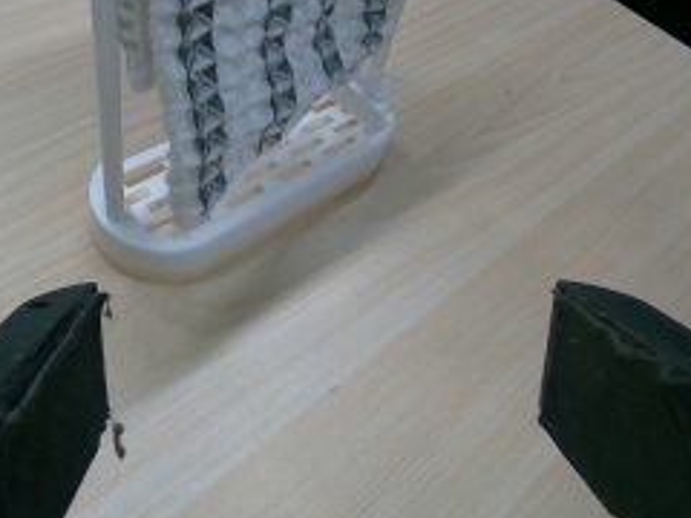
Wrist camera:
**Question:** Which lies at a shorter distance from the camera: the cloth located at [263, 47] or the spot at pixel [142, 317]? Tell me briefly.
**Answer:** Closer: the cloth located at [263, 47]

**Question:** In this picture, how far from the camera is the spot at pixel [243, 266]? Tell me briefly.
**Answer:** The depth is 28.4 centimeters.

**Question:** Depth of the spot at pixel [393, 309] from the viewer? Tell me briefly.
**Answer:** 29.1 centimeters or so.

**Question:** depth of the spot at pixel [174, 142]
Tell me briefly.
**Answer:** 19.0 centimeters from the camera.

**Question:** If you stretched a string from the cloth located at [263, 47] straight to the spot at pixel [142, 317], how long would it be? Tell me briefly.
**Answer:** Close to 12.2 centimeters.

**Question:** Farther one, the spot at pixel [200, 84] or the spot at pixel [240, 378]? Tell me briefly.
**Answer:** The spot at pixel [240, 378] is further.

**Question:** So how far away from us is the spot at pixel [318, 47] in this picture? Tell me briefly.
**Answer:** The spot at pixel [318, 47] sits about 23.5 centimeters away.

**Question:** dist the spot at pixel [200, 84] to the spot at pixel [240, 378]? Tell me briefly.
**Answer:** Straight line: 12.1 centimeters.

